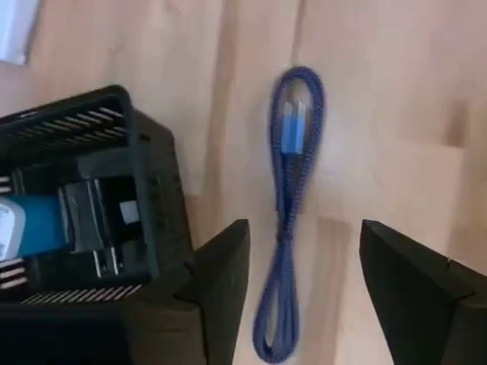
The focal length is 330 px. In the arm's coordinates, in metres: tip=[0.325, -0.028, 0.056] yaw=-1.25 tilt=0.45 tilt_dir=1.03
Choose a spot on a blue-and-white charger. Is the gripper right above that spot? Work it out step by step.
Blue-and-white charger: at (2, 225)
Where the gripper would land: (339, 215)
Offset right in the picture ≈ -0.178 m
Offset up in the picture ≈ -0.006 m
Picture right, in the arm's axes = (cos(yaw), sin(yaw)) = (cos(-1.25), sin(-1.25)) = (0.315, -0.949)
Picture up, in the arm's axes = (-sin(yaw), cos(yaw)) = (0.949, 0.315)
Move = offset right × picture right + offset up × picture up = -0.178 × (0.315, -0.949) + (-0.006) × (0.949, 0.315) = (-0.062, 0.167) m
New position = tip + move = (0.325, -0.028) + (-0.062, 0.167) = (0.263, 0.139) m
Length of the move = √((-0.062)² + 0.167²) = 0.178 m
Lined up (within 0.02 m)? 0.178 ≥ 0.02, so no
